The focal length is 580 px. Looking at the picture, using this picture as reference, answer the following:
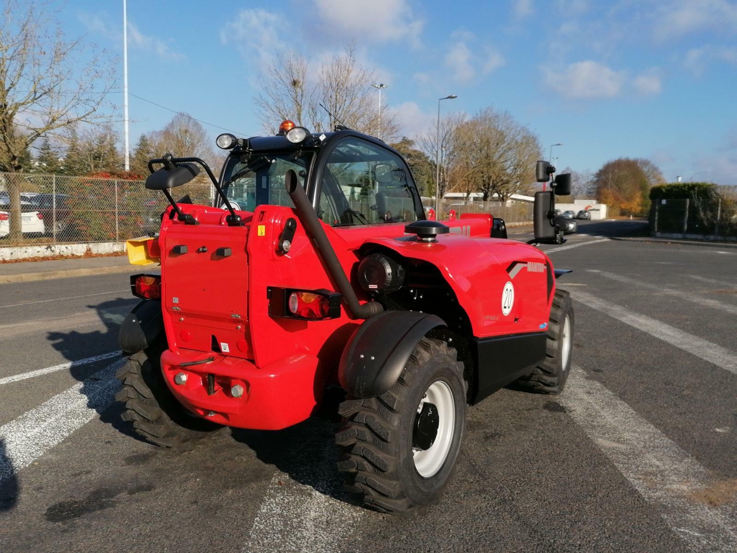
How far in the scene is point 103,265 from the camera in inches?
608

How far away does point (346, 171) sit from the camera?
3896 mm

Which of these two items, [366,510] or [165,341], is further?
[165,341]

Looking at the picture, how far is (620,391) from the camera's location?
17.0ft

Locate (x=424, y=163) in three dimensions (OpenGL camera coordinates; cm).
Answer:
(439, 881, -4500)

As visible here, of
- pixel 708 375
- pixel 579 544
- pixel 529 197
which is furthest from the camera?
pixel 529 197

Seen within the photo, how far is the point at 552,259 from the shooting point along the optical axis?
58.4ft

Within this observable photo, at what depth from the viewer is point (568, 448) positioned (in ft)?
12.9

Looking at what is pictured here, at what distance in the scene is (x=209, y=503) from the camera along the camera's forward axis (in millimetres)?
3156

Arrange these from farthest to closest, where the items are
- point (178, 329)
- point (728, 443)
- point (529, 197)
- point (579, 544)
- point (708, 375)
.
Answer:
1. point (529, 197)
2. point (708, 375)
3. point (728, 443)
4. point (178, 329)
5. point (579, 544)

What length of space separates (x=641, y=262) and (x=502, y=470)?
15.8 m

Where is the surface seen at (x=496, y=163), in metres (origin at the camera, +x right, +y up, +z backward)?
(10.91, 9.65, -49.31)

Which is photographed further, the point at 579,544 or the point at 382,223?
the point at 382,223

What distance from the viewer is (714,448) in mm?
3936

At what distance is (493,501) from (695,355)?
14.4 ft

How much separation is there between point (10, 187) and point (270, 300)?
16.2m

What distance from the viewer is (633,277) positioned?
13516 mm

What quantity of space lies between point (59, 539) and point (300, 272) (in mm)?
1748

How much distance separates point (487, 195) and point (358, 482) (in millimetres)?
51212

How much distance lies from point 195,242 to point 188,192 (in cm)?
1813

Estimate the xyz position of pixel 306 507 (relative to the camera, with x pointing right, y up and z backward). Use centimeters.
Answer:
(-34, -125, -313)

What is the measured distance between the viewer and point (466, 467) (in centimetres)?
361

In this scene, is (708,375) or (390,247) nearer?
(390,247)
